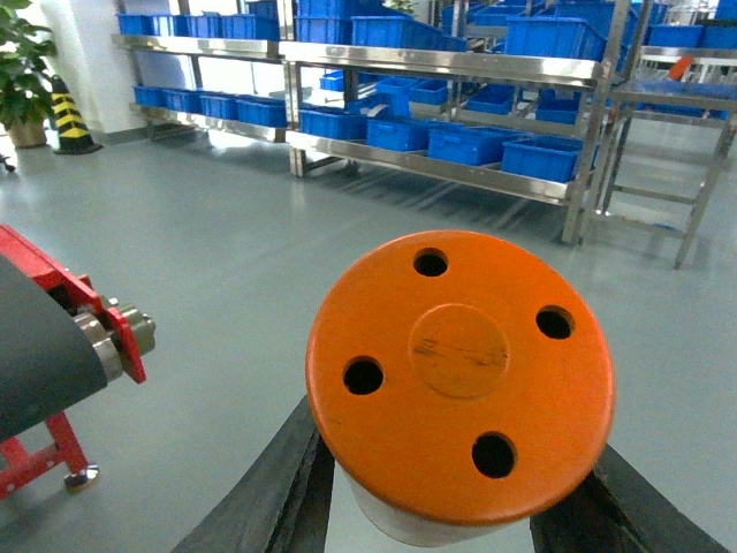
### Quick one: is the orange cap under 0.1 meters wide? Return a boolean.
true

